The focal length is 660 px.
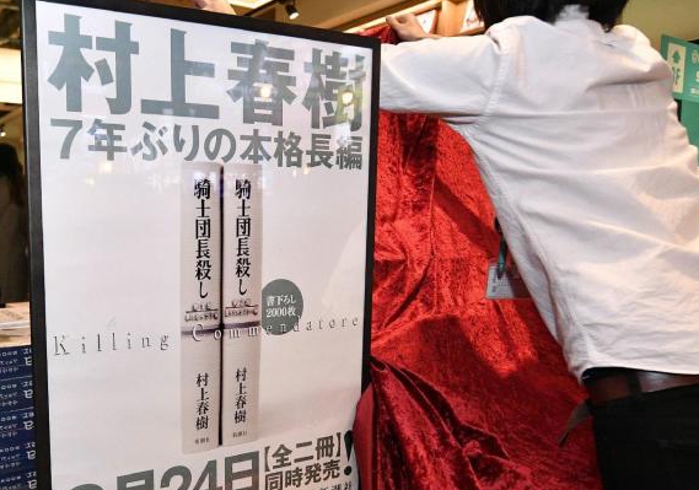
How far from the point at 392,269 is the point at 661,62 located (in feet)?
2.63

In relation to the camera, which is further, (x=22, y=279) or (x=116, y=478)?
(x=22, y=279)

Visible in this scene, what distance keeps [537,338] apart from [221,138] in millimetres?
1092

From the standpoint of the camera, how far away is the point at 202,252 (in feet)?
3.77

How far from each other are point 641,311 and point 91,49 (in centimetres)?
92

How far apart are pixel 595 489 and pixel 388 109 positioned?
32.7 inches

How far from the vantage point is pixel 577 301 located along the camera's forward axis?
3.38ft

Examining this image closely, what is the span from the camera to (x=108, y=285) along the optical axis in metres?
1.05

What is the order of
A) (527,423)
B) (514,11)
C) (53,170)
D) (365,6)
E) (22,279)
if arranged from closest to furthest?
(53,170) < (514,11) < (527,423) < (22,279) < (365,6)

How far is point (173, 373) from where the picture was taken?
113 cm

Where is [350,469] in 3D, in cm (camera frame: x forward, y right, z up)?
(139, 0, -48)

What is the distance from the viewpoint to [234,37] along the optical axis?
3.82 feet

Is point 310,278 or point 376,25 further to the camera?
point 376,25

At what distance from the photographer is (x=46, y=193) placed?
0.97 m

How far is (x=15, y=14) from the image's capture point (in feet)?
23.6

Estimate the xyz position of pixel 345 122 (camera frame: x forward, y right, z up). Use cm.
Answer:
(134, -1, 24)

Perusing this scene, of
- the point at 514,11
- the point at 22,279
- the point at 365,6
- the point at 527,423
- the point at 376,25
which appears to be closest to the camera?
the point at 514,11

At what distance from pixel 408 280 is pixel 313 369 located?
1.64ft

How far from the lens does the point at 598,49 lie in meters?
1.11

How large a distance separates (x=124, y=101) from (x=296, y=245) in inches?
16.5

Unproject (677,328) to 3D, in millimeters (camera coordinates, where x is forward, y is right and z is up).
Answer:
(991, 464, -121)

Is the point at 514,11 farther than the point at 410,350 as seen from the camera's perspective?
No

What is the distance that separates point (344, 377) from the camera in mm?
1373
